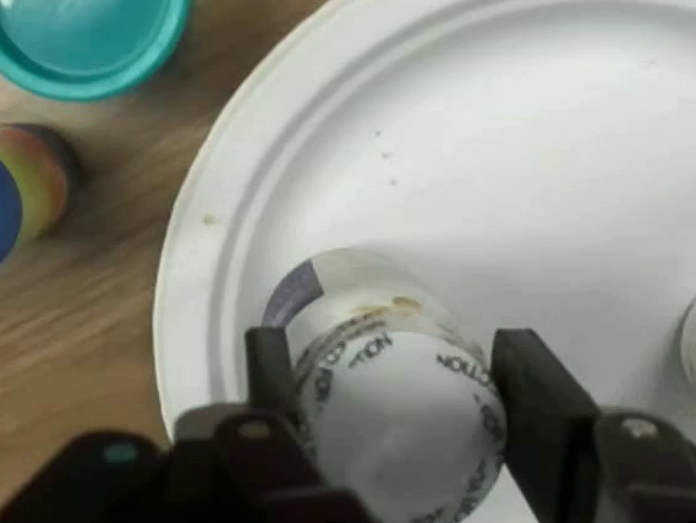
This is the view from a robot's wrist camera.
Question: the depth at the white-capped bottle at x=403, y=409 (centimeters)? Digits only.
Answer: 16.0

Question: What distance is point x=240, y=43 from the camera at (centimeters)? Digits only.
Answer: 23.8

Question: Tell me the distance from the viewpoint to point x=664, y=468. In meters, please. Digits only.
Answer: 0.121

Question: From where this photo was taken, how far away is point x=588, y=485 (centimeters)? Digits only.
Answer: 13.2

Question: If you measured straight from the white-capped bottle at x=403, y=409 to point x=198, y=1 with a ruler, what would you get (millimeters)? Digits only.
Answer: 131

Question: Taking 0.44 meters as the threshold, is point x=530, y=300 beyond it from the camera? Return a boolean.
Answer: False

